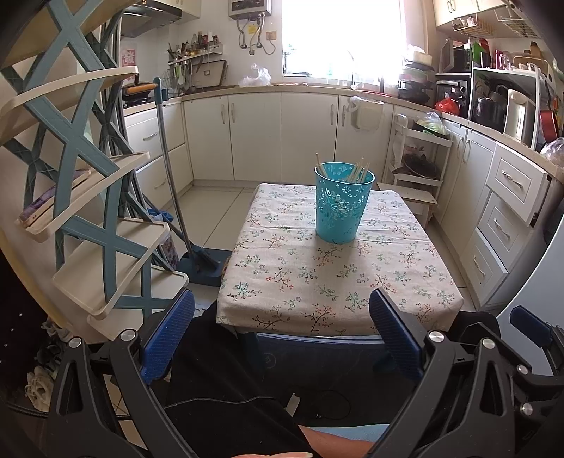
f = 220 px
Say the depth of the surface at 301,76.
156.7 cm
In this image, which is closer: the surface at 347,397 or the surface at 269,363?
the surface at 347,397
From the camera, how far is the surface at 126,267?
31.9 cm
